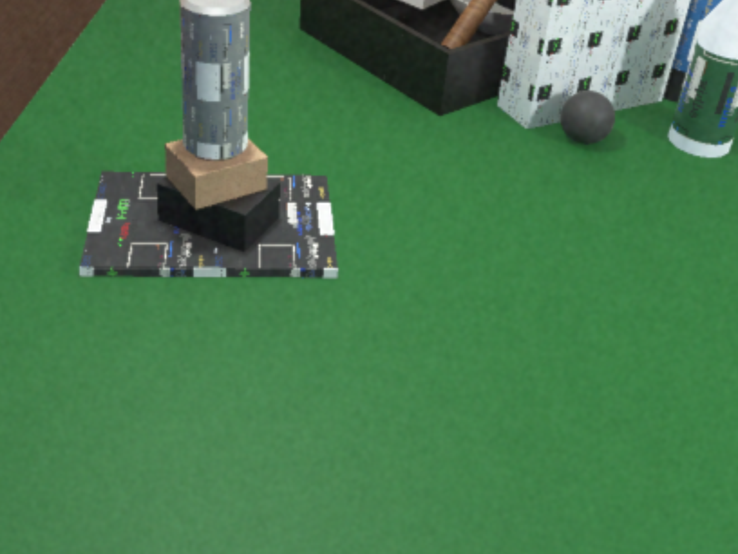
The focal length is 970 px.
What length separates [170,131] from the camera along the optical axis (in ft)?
3.209

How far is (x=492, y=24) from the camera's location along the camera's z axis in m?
1.178

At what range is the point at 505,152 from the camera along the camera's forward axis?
100.2 centimetres

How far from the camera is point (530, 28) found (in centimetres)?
99.5

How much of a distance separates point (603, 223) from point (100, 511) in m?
0.527

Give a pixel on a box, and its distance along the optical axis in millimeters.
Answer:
[216, 174], 781 millimeters

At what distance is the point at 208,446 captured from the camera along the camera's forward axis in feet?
2.177

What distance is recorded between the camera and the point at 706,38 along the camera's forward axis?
0.969 meters

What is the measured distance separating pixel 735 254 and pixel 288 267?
1.351 ft

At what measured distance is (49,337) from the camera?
730 mm

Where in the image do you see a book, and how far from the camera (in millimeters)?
[179,252], 809 millimeters

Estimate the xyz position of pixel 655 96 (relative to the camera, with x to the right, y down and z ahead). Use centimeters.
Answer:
(33.2, -20.9, 111.6)

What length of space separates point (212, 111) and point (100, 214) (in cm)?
15.9

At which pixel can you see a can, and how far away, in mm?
(214, 71), 734 mm

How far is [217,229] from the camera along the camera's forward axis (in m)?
0.814

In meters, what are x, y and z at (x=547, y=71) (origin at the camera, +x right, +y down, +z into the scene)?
(0.187, -0.215, 1.008)
